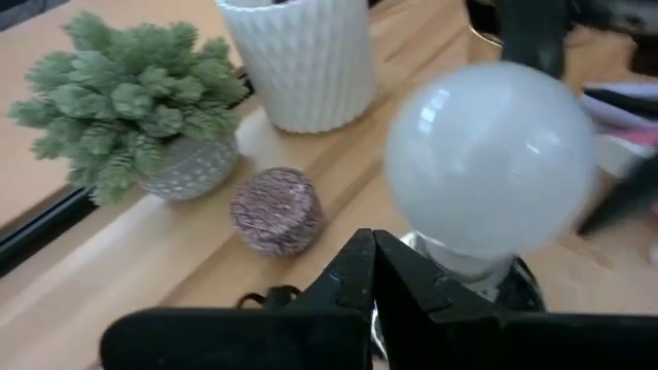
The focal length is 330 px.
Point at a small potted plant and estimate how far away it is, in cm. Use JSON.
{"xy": [136, 93], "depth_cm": 19.7}
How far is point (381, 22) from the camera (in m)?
0.442
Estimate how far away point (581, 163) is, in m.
0.095
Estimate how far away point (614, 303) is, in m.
0.186
